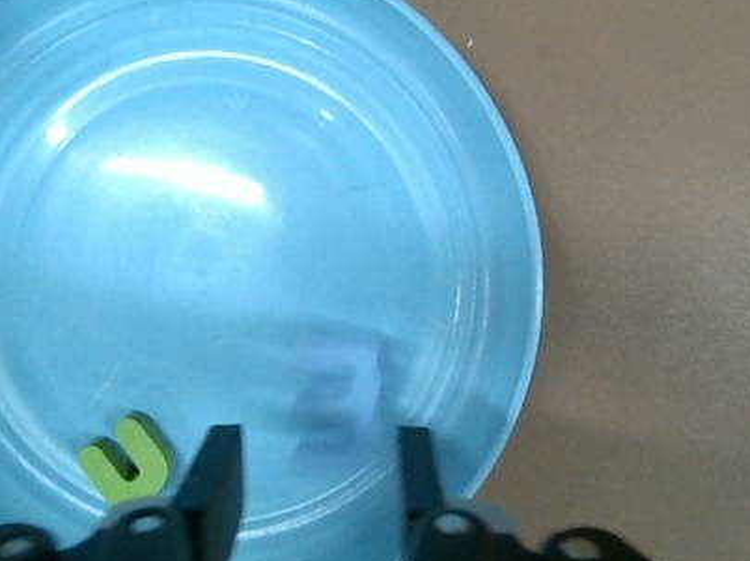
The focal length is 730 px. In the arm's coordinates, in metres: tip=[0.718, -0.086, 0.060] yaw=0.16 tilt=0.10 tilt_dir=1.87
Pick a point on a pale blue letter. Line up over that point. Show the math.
Pale blue letter: pixel (334, 397)
Spot straight below the gripper: (331, 425)
Error right in the picture ≈ 0.001 m
Error up in the picture ≈ 0.008 m
Picture right, in the arm's axes = (cos(yaw), sin(yaw)) = (cos(0.16), sin(0.16)) = (0.987, 0.159)
Picture up, in the arm's axes = (-sin(yaw), cos(yaw)) = (-0.159, 0.987)
Move = error right × picture right + error up × picture up = 0.001 × (0.987, 0.159) + 0.008 × (-0.159, 0.987) = (0.000, 0.008) m
New position = tip + move = (0.718, -0.086) + (0.000, 0.008) = (0.718, -0.078) m
Distance to move = √(0.000² + 0.008²) = 0.008 m
Lined up to begin with (within 0.02 m)? 0.008 < 0.02, so yes
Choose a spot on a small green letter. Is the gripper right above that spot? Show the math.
Small green letter: pixel (124, 457)
Spot straight below the gripper: (331, 425)
Error right in the picture ≈ -0.065 m
Error up in the picture ≈ -0.010 m
Picture right, in the arm's axes = (cos(yaw), sin(yaw)) = (cos(0.16), sin(0.16)) = (0.987, 0.159)
Picture up, in the arm's axes = (-sin(yaw), cos(yaw)) = (-0.159, 0.987)
Move = error right × picture right + error up × picture up = -0.065 × (0.987, 0.159) + (-0.010) × (-0.159, 0.987) = (-0.063, -0.020) m
New position = tip + move = (0.718, -0.086) + (-0.063, -0.020) = (0.655, -0.106) m
Distance to move = √((-0.063)² + (-0.020)²) = 0.066 m
Lined up (within 0.02 m)? 0.066 ≥ 0.02, so no
